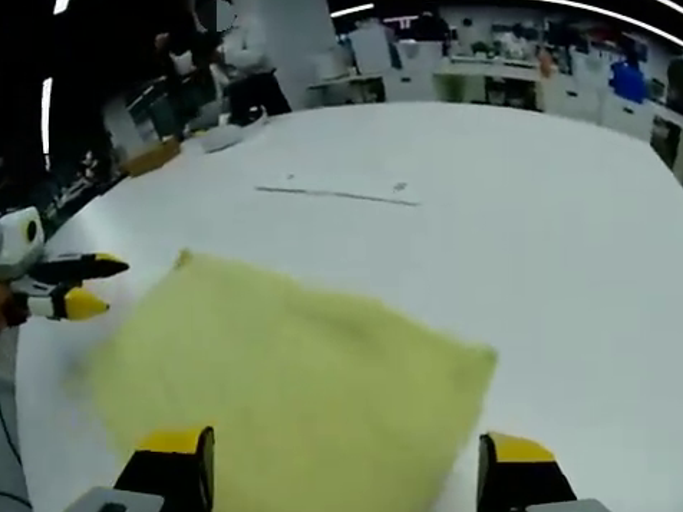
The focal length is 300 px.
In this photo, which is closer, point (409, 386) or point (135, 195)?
point (409, 386)

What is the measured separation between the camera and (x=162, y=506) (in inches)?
1.81

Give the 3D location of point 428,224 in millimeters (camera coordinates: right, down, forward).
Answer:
(92, -35, 316)

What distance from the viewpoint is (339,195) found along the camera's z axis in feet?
1.36

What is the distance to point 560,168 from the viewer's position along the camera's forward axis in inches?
14.97

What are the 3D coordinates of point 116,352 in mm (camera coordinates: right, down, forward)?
(-251, 98, 260)

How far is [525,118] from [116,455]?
949 mm

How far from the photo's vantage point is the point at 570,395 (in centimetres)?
14.0

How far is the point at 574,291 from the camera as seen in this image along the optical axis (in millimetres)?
202

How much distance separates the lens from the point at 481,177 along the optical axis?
1.268 feet

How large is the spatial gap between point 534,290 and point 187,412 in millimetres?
295

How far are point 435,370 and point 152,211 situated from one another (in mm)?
687

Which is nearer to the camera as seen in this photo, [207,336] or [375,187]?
[207,336]

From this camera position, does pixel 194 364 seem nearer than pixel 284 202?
Yes

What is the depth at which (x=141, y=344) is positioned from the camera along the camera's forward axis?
260 millimetres

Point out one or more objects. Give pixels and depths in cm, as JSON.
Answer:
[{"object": "garment", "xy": [296, 413], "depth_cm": 17.5}]

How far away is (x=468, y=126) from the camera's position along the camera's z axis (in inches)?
23.03

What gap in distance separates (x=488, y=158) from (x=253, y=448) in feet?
1.61
